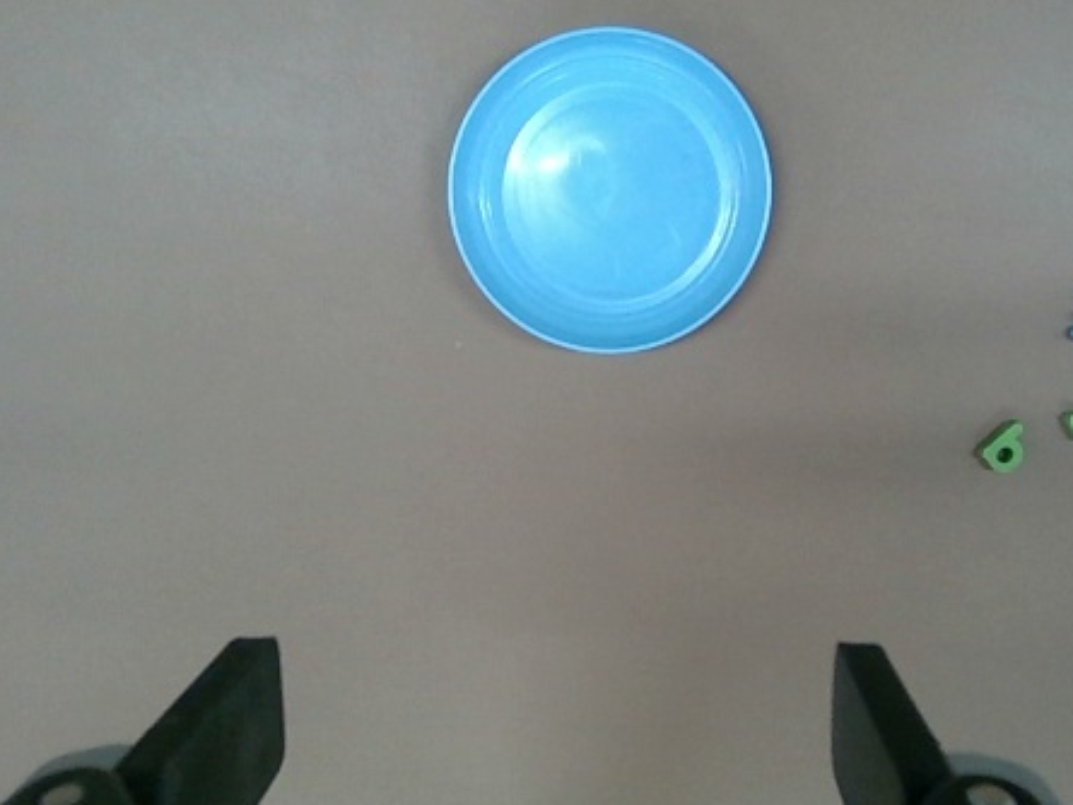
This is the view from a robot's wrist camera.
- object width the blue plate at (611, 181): 0.199 meters
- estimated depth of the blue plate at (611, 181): 0.592 meters
